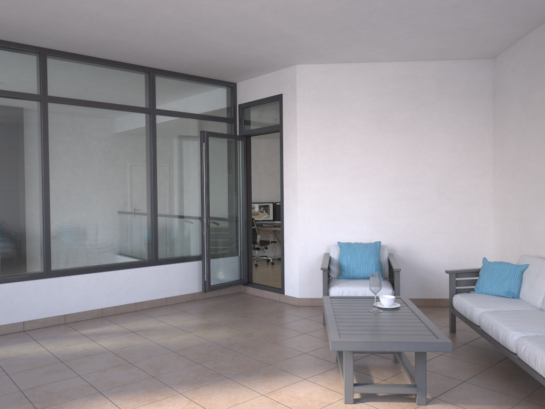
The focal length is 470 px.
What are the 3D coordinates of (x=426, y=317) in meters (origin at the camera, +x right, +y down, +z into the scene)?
(1.08, 0.79, 3.31)

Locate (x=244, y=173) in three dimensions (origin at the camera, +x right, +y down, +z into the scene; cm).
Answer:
(-38, -41, 640)

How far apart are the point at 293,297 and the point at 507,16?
370 cm

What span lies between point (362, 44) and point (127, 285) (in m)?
3.74

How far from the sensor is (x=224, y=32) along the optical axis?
451 cm

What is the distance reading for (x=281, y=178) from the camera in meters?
5.89

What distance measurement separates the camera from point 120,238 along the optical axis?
5480 millimetres

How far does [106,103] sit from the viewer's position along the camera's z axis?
5339 millimetres

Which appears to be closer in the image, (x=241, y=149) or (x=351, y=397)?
(x=351, y=397)

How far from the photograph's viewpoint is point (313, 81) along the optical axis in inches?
222

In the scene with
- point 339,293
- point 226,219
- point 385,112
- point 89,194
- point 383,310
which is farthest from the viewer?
point 226,219

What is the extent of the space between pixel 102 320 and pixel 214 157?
2.34 meters

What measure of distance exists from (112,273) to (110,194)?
0.90m

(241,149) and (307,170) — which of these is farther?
(241,149)

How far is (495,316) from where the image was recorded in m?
3.60

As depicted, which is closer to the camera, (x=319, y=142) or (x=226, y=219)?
(x=319, y=142)

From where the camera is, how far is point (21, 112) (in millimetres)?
4784

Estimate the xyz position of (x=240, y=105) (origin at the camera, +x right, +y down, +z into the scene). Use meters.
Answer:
(-0.44, -1.36, 6.49)

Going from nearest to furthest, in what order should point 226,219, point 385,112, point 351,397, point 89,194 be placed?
point 351,397
point 89,194
point 385,112
point 226,219

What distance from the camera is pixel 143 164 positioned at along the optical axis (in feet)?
18.6

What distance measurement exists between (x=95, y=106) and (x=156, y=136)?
79 cm

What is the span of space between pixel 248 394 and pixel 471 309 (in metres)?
2.06

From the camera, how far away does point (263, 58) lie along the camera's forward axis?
536 centimetres
